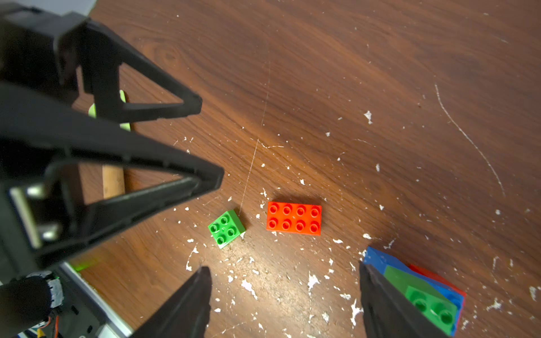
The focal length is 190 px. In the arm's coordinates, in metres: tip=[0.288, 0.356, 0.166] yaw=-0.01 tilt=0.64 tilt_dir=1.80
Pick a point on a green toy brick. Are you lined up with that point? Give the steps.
Green toy brick: at (425, 295)
Spot straight below the gripper: (299, 235)
Error right in the image ≈ 0.088 m
Error up in the image ≈ -0.021 m
Image right, in the arm's axes = (cos(yaw), sin(yaw)) = (cos(-0.01), sin(-0.01)) = (1.000, -0.010)
Image up, in the arm's axes = (-sin(yaw), cos(yaw)) = (0.010, 1.000)
Move = error right * image right + error up * image up = 0.088 * (1.000, -0.010) + (-0.021) * (0.010, 1.000) = (0.088, -0.022) m
Goal = tip + move = (0.288, 0.356) + (0.088, -0.022) = (0.376, 0.334) m
Distance to move = sqrt(0.088^2 + (-0.022)^2) = 0.091 m
Lined up (within 0.02 m)? 0.091 >= 0.02, so no
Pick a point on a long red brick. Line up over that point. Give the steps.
Long red brick: at (294, 218)
Spot straight below the gripper: (299, 235)
Error right in the image ≈ -0.006 m
Error up in the image ≈ 0.018 m
Image right, in the arm's axes = (cos(yaw), sin(yaw)) = (cos(-0.01), sin(-0.01)) = (1.000, -0.010)
Image up, in the arm's axes = (-sin(yaw), cos(yaw)) = (0.010, 1.000)
Move = error right * image right + error up * image up = -0.006 * (1.000, -0.010) + 0.018 * (0.010, 1.000) = (-0.006, 0.018) m
Goal = tip + move = (0.288, 0.356) + (-0.006, 0.018) = (0.282, 0.374) m
Distance to move = sqrt((-0.006)^2 + 0.018^2) = 0.019 m
Lined up to begin with (within 0.02 m)? 0.019 < 0.02, so yes
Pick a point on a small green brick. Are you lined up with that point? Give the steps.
Small green brick: at (226, 228)
Spot straight below the gripper: (299, 235)
Error right in the image ≈ -0.089 m
Error up in the image ≈ 0.004 m
Image right, in the arm's axes = (cos(yaw), sin(yaw)) = (cos(-0.01), sin(-0.01)) = (1.000, -0.010)
Image up, in the arm's axes = (-sin(yaw), cos(yaw)) = (0.010, 1.000)
Move = error right * image right + error up * image up = -0.089 * (1.000, -0.010) + 0.004 * (0.010, 1.000) = (-0.089, 0.005) m
Goal = tip + move = (0.288, 0.356) + (-0.089, 0.005) = (0.199, 0.361) m
Distance to move = sqrt((-0.089)^2 + 0.005^2) = 0.089 m
Lined up (within 0.02 m)? 0.089 >= 0.02, so no
